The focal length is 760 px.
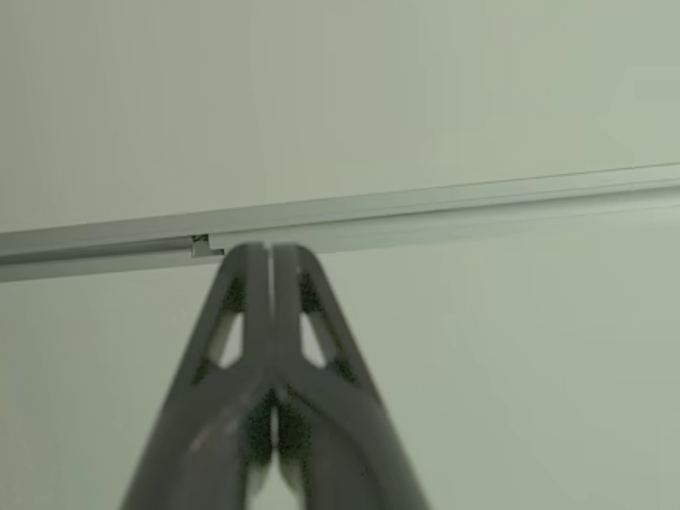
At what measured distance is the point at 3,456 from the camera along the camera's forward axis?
0.457m

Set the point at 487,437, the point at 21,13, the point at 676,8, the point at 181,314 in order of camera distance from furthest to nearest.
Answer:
the point at 487,437
the point at 181,314
the point at 676,8
the point at 21,13

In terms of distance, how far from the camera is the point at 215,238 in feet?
2.632

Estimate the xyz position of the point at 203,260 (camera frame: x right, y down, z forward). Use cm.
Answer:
(-15.2, 0.5, 82.3)

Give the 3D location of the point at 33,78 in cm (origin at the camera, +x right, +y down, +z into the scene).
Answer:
(-28.7, -16.5, 67.8)

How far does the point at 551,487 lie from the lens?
110.0 centimetres

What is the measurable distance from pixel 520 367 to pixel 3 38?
2.300 feet

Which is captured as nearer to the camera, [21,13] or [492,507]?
[21,13]

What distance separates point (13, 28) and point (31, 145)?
116 millimetres

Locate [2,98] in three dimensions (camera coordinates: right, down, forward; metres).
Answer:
(-0.319, -0.148, 0.685)

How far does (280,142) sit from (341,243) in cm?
14.2

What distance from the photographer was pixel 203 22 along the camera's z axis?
2.223ft

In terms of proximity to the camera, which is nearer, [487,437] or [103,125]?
[103,125]

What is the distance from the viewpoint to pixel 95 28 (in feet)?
2.179

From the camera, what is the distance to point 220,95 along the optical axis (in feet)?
2.359

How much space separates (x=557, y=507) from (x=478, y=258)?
45.8 cm

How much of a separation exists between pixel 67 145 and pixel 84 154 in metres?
0.019

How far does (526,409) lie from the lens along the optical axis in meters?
1.013

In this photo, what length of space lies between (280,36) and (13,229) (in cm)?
34.0

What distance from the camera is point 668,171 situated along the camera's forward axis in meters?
0.837

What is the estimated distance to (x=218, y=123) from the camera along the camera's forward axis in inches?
28.88

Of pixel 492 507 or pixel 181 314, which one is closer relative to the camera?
pixel 181 314

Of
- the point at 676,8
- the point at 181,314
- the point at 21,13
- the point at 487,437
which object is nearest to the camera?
the point at 21,13
